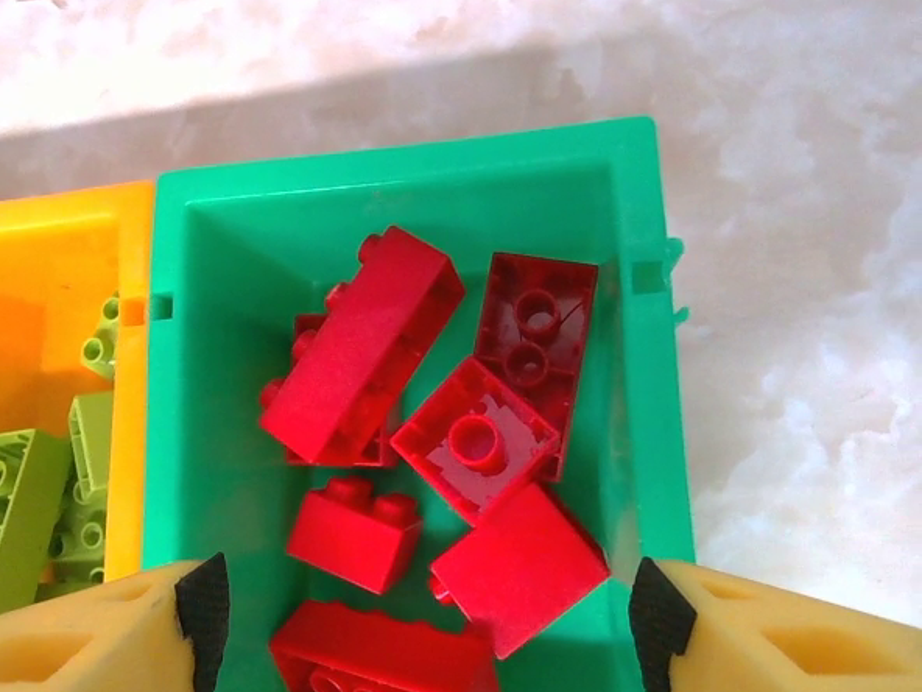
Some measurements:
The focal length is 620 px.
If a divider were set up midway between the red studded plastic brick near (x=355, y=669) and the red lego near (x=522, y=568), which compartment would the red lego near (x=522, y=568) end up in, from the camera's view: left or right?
Right.
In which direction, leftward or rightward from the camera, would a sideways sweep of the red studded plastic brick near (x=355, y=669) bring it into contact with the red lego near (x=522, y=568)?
Rightward.
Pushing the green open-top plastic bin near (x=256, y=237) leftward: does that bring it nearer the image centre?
No.
